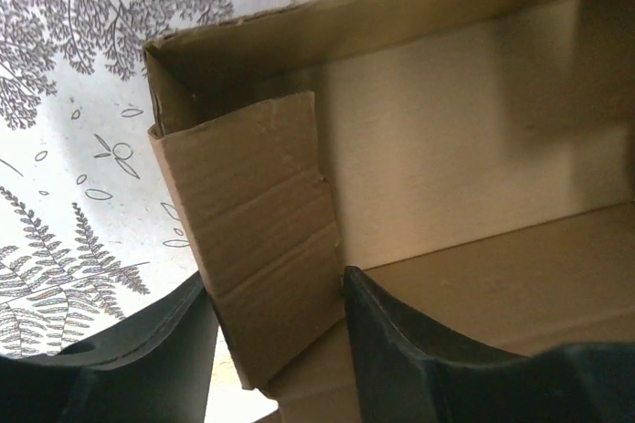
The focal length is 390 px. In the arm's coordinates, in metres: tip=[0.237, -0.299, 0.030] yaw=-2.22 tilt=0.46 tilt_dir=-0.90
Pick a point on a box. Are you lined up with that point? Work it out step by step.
Box: pixel (424, 141)
Spot straight below the gripper: (285, 272)
Offset right in the picture ≈ 0.056 m
Offset up in the picture ≈ 0.045 m
Picture right, in the arm's axes = (cos(yaw), sin(yaw)) = (cos(-2.22), sin(-2.22)) = (-0.605, -0.797)
Picture up, in the arm's axes = (-sin(yaw), cos(yaw)) = (0.797, -0.605)
Move = offset right · picture right + offset up · picture up = 0.056 · (-0.605, -0.797) + 0.045 · (0.797, -0.605) = (0.002, -0.072) m
Target = tip + move = (0.237, -0.299) + (0.002, -0.072) = (0.239, -0.371) m
Distance to move = √(0.002² + (-0.072)²) = 0.072 m
Lined up (within 0.02 m)? 0.072 ≥ 0.02, so no
